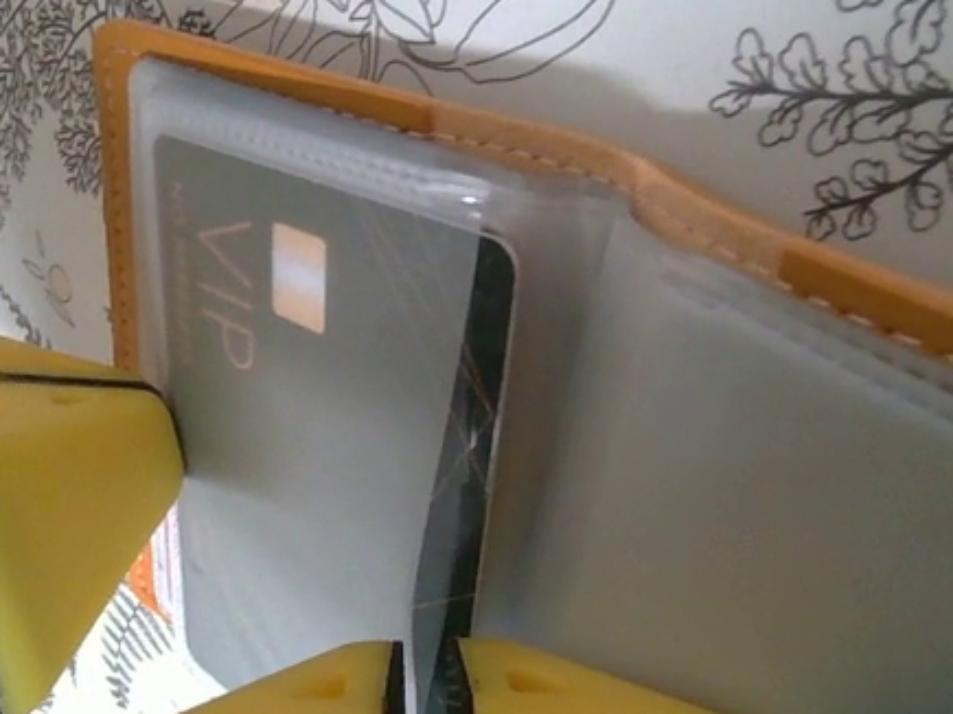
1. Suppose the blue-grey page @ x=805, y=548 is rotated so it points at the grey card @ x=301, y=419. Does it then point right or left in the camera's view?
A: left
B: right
A: left
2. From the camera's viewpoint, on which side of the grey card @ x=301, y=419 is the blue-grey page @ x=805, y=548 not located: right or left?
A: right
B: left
B: left
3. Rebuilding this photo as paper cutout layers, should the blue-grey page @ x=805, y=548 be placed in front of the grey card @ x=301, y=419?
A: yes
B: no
A: yes
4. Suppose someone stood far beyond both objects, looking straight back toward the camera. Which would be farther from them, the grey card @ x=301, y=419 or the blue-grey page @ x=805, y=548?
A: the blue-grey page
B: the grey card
A: the blue-grey page
